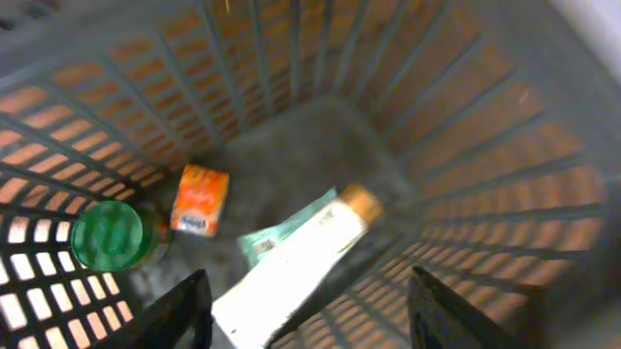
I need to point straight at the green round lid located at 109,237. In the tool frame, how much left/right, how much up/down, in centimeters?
Left 19.0 centimeters, then down 10.9 centimeters.
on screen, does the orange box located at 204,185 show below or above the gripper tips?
Above.
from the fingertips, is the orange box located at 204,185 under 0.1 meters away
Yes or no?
No.
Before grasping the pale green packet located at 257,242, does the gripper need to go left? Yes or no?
Yes.
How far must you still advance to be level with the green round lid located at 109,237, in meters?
About 0.166 meters.
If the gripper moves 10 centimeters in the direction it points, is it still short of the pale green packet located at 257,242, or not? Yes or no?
Yes.
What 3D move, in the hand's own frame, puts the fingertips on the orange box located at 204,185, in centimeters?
Left 12.4 centimeters, then down 9.9 centimeters, then forward 25.1 centimeters.
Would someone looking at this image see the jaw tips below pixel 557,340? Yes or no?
No.
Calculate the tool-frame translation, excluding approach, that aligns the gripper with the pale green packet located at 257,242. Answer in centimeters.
Left 6.2 centimeters, then down 15.6 centimeters.
